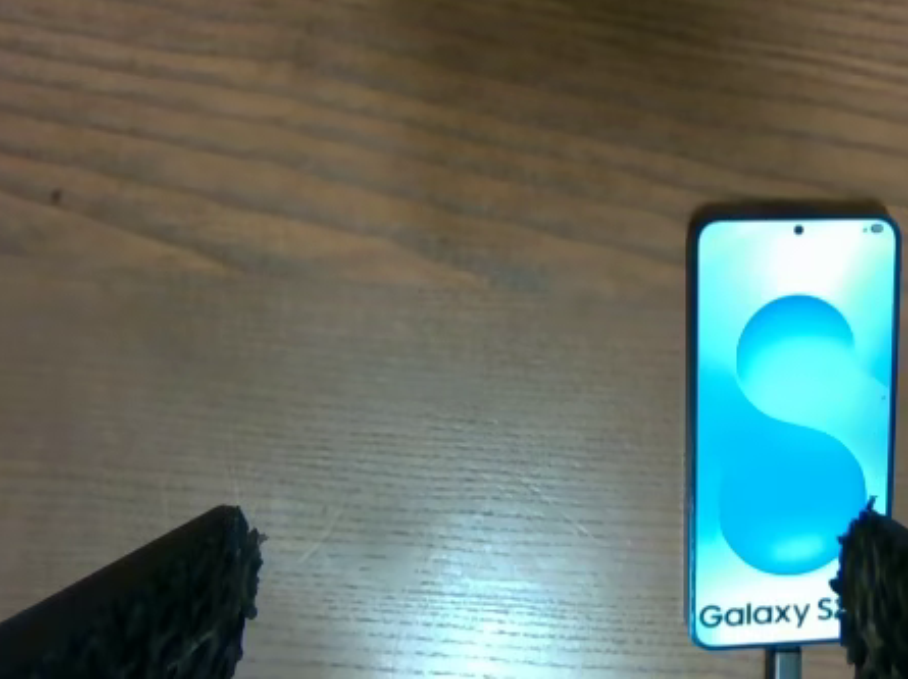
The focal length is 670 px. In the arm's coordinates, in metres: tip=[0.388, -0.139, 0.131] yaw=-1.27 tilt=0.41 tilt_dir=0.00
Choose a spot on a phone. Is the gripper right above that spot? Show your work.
Phone: pixel (792, 425)
Going straight down, the gripper lands at: (499, 385)
Error right in the picture ≈ 0.102 m
Error up in the picture ≈ -0.014 m
Picture right, in the arm's axes = (cos(yaw), sin(yaw)) = (cos(-1.27), sin(-1.27)) = (0.296, -0.955)
Picture up, in the arm's axes = (-sin(yaw), cos(yaw)) = (0.955, 0.296)
Move = error right * picture right + error up * picture up = 0.102 * (0.296, -0.955) + (-0.014) * (0.955, 0.296) = (0.017, -0.102) m
Goal = tip + move = (0.388, -0.139) + (0.017, -0.102) = (0.405, -0.241) m
Distance to move = sqrt(0.017^2 + (-0.102)^2) = 0.103 m
Lined up (within 0.02 m)? 0.103 >= 0.02, so no
